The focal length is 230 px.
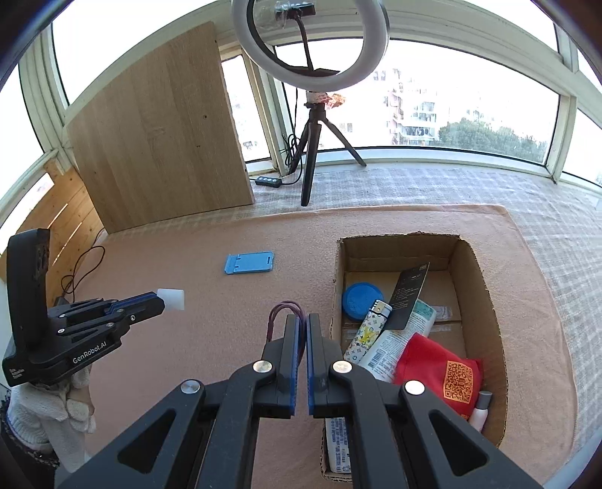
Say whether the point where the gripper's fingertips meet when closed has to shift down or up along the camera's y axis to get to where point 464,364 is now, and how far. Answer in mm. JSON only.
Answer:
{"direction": "down", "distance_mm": 58}

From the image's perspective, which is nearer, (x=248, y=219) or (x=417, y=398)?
(x=417, y=398)

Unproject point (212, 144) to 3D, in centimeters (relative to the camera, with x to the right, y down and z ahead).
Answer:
(-17.5, -22.7, 38.7)

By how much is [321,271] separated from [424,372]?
0.199 m

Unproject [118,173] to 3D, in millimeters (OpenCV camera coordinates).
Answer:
(-472, -227, 426)

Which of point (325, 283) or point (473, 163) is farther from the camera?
point (473, 163)

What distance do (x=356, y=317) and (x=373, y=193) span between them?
10.82 inches

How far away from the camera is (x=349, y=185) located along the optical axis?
1.494 ft

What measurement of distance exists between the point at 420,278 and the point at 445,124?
468mm

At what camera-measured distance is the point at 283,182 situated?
1.641ft

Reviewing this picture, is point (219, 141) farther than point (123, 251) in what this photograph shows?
No

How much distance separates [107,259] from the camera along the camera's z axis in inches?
18.64

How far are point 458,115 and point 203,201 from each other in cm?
66.2

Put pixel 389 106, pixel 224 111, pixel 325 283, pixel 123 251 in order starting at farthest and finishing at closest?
pixel 123 251
pixel 389 106
pixel 224 111
pixel 325 283

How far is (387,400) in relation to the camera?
6.1cm

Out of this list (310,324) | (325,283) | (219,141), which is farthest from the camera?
(219,141)

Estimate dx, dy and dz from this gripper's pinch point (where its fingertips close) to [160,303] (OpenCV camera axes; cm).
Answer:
(-12.9, 0.1, 4.9)

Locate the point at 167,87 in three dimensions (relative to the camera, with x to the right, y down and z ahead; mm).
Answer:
(-264, -342, 303)

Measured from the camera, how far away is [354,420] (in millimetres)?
51

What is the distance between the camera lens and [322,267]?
0.331m

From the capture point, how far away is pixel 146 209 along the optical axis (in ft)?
1.621

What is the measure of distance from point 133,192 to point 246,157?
0.316 m

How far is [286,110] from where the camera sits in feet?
1.408

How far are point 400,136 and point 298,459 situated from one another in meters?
0.648

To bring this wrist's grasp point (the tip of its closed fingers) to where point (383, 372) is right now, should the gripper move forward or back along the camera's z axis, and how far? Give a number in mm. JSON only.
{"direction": "forward", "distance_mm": 63}

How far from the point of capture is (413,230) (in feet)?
1.129

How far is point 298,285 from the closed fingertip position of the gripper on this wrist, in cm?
19.0
